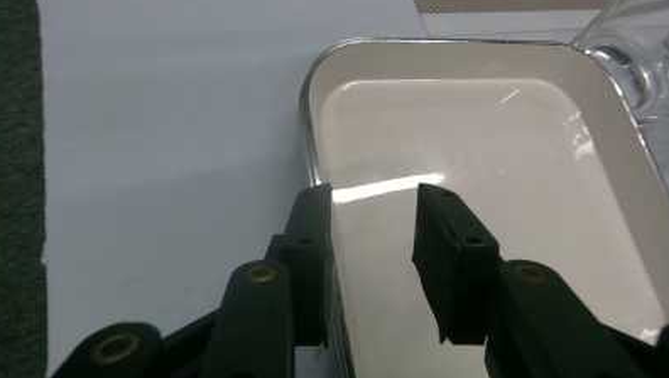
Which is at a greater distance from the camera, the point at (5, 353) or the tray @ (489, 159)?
The point at (5, 353).
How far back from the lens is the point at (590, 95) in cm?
17.9 centimetres.
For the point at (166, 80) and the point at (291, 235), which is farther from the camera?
The point at (166, 80) is farther.
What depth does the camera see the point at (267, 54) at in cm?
The point at (267, 54) sits about 17.2 centimetres away.
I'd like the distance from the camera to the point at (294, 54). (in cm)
Maybe 17.6 centimetres.
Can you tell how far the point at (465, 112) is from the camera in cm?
18.0 centimetres or so.
